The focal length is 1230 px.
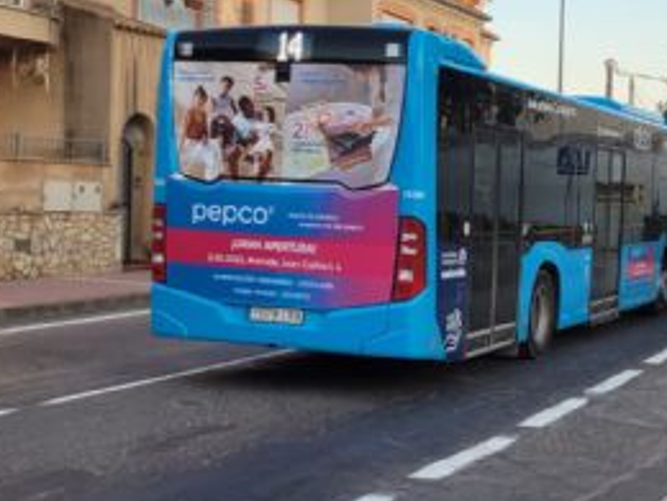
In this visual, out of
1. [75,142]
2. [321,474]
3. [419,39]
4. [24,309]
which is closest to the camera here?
[321,474]

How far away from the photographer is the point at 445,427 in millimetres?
8635

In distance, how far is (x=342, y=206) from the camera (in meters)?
9.89

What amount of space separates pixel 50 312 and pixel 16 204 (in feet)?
13.8

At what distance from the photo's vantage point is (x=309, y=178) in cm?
1004

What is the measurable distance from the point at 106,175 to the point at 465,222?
13.9 metres

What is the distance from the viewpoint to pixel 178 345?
1316cm

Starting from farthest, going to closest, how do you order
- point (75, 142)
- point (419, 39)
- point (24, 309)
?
point (75, 142), point (24, 309), point (419, 39)

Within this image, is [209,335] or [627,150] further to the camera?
[627,150]

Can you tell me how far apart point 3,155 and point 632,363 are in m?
11.9

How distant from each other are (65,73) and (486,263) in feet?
48.7

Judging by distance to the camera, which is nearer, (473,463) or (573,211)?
(473,463)

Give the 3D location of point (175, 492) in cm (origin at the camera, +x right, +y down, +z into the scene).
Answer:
(-82, 127, 667)

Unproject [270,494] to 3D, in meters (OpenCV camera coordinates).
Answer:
(-0.32, 1.28, 6.61)

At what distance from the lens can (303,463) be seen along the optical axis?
7.38 m

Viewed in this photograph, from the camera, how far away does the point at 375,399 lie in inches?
388

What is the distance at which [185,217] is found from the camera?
10.6 metres

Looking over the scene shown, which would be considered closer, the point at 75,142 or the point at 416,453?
the point at 416,453

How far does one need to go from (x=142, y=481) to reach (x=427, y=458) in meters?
1.74

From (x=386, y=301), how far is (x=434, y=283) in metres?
0.42

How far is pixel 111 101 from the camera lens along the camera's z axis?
934 inches

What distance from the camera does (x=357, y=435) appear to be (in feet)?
27.3

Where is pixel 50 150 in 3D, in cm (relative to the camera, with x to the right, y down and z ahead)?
(-518, -186, 2331)
